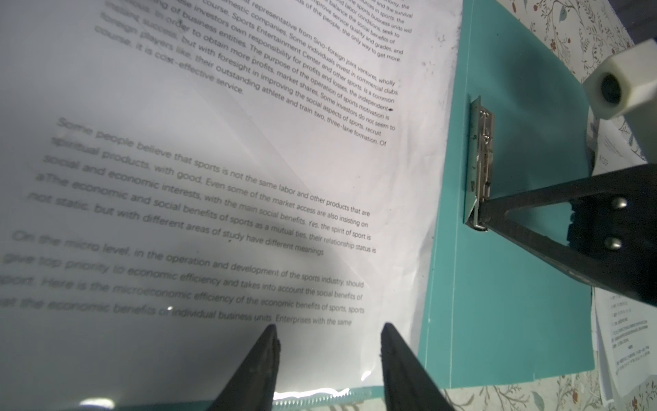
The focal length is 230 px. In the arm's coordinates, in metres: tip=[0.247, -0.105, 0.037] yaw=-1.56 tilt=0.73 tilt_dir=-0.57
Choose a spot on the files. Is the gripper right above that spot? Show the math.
Files: at (213, 178)
Spot straight below the gripper: (305, 319)
Gap right in the image ≈ -0.044 m
Gap up in the image ≈ 0.063 m
Image right, in the arm's axes = (cos(yaw), sin(yaw)) = (cos(-1.56), sin(-1.56)) = (0.011, -1.000)
Image up, in the arm's axes = (-sin(yaw), cos(yaw)) = (1.000, 0.011)
Move = gap right × image right + gap up × image up = -0.044 × (0.011, -1.000) + 0.063 × (1.000, 0.011) = (0.063, 0.045) m
Goal = tip + move = (0.247, -0.105) + (0.063, 0.045) = (0.310, -0.060) m
Distance to move = √(0.063² + 0.045²) = 0.077 m
Lined up (within 0.02 m)? 0.077 ≥ 0.02, so no
